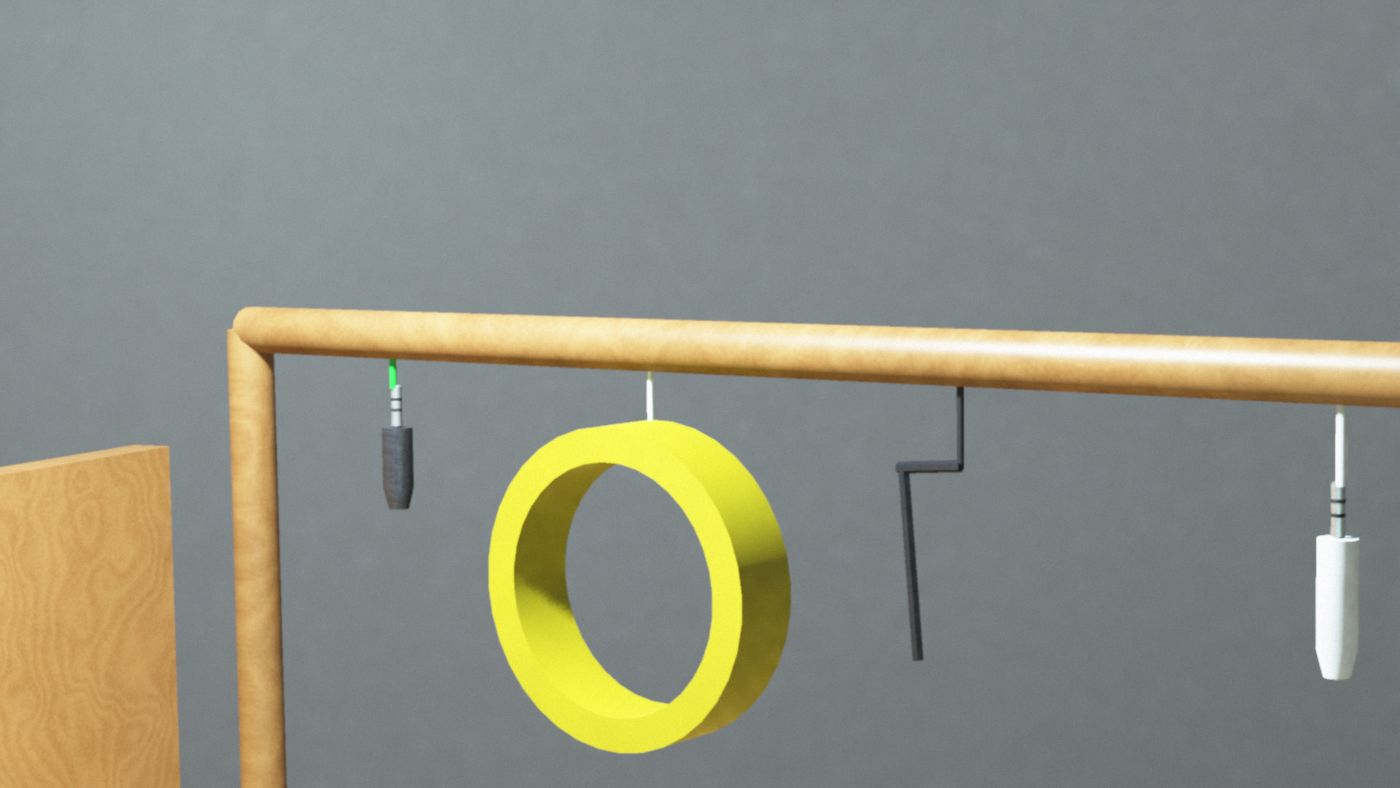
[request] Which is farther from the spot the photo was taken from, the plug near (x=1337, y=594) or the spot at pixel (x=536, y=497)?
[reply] I think the spot at pixel (x=536, y=497).
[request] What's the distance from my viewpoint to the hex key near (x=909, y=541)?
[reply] Around 67.8 cm.
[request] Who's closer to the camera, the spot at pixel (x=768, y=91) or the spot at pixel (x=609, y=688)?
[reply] The nearer one is the spot at pixel (x=609, y=688).
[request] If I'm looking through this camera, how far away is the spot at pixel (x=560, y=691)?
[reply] Roughly 73.4 cm from the viewpoint.
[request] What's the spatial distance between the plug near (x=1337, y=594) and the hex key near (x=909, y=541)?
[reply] Straight line: 12.7 cm.
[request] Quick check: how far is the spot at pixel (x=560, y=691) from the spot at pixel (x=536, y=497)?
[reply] I get 5.9 cm.
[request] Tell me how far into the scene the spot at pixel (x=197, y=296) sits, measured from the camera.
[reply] Somewhere near 363.5 cm.
